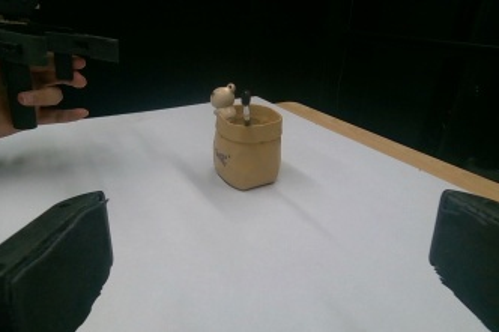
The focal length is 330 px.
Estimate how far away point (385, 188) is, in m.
0.376
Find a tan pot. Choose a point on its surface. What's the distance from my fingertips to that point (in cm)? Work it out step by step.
Where the fingertips would meet: at (265, 199), depth ≈ 11.2 cm
Tan pot: at (245, 143), depth ≈ 33.6 cm
Forward = object depth − fingertip depth = 33.6 − 11.2 = 22.4 cm
Right of the fingertips ≈ -0.3 cm
Down from the fingertips ≈ -4.4 cm
Total distance = √(forward² + right² + down²) = √(22.4² + (-0.3)² + (-4.4)²) = 22.8 cm
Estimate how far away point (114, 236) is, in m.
0.291
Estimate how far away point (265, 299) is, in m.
0.234
